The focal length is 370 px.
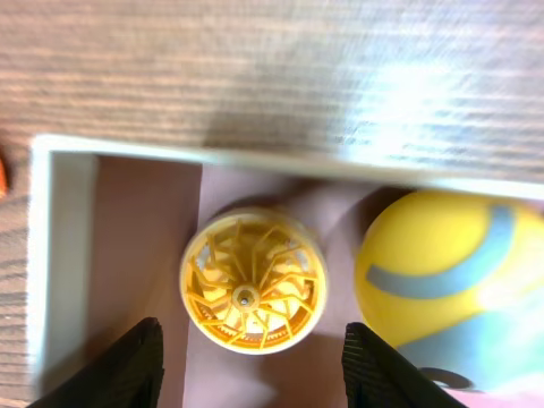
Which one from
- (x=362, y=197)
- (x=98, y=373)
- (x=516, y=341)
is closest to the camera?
(x=98, y=373)

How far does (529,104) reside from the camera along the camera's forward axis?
13.4 centimetres

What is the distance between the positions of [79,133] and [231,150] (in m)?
0.07

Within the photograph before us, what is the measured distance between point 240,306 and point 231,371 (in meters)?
0.05

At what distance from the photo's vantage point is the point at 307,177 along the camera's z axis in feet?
0.47

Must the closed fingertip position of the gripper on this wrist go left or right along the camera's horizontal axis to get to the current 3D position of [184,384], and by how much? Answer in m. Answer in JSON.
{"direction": "left", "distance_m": 0.033}

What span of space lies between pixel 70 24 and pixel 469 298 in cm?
17.5

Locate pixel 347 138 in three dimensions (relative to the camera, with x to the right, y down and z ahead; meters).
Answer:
(0.029, -0.025, 0.142)

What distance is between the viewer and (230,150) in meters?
0.15

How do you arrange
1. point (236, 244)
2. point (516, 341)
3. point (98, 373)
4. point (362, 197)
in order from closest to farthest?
1. point (98, 373)
2. point (516, 341)
3. point (236, 244)
4. point (362, 197)

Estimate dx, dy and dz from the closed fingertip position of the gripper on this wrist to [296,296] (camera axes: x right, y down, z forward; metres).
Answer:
(0.013, -0.003, 0.028)

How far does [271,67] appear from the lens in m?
0.14

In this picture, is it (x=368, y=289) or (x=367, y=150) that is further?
(x=367, y=150)

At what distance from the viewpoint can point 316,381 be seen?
0.500 feet

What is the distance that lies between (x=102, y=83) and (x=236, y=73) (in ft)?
0.19

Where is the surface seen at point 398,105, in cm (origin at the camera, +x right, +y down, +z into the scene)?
(4.7, -3.6, 13.9)

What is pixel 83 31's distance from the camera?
0.487 ft

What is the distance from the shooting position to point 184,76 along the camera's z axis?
0.15 metres

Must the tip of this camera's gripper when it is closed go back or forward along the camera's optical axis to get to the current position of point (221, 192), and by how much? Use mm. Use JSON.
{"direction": "forward", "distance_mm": 54}

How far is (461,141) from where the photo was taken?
0.14 meters

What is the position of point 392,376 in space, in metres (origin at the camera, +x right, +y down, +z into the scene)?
(0.021, 0.031, 0.066)

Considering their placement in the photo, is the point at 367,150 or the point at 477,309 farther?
the point at 367,150

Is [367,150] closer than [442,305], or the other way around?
[442,305]

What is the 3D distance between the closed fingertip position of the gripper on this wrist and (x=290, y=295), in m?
0.03

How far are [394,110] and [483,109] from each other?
1.21 inches

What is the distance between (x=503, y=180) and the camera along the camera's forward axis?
13.7 centimetres
